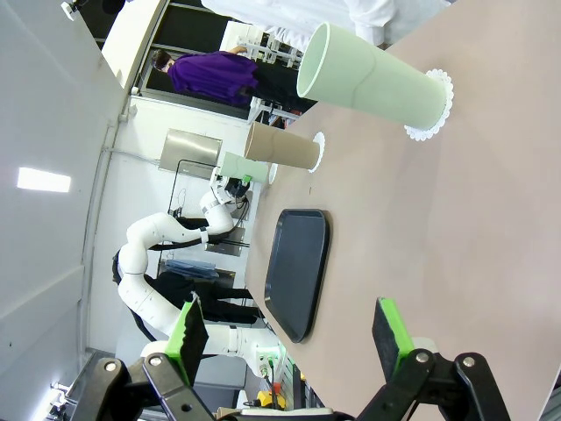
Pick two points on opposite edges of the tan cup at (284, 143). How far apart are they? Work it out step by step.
Physical size: about 7.1 cm
Endpoints: (279, 163), (287, 132)
Apparent size = sqrt((287 - 279)^2 + (163 - 132)^2) = 32 px
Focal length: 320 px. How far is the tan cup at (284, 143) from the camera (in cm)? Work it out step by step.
Distance = focal length * physical size / apparent size = 320 * 7.1 / 32 = 71.0 cm
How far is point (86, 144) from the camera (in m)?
3.322
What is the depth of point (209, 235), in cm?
122.8
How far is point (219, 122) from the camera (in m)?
4.443
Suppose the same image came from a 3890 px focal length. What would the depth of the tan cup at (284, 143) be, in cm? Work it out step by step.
Distance = focal length * physical size / apparent size = 3890 * 7.1 / 32 = 863.1 cm
